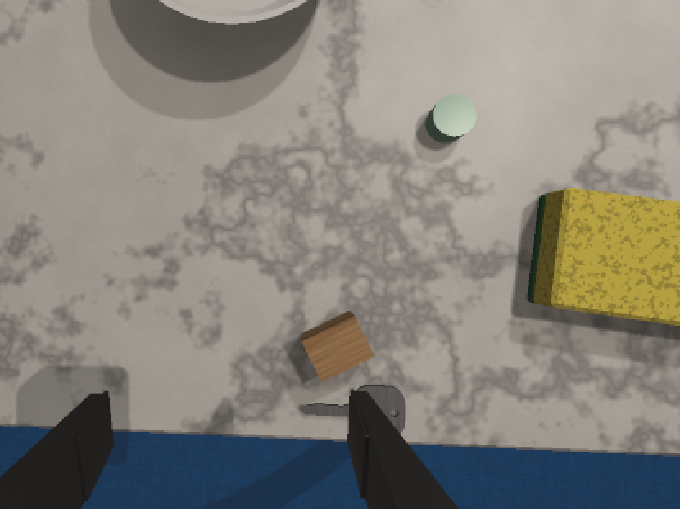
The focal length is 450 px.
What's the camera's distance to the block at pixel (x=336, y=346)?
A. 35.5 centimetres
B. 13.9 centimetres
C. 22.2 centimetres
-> C
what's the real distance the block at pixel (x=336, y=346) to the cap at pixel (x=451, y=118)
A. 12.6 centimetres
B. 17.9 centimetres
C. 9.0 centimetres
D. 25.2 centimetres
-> A
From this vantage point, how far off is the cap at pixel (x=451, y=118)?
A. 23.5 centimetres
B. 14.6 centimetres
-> A
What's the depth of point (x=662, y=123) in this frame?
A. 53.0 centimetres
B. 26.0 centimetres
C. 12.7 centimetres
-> B
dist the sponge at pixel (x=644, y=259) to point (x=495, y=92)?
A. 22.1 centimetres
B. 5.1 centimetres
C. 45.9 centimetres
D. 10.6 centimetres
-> D
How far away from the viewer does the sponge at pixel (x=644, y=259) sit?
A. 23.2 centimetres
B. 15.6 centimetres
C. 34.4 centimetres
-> A
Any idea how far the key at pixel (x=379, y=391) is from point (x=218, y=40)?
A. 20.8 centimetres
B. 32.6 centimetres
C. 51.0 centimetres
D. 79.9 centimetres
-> A
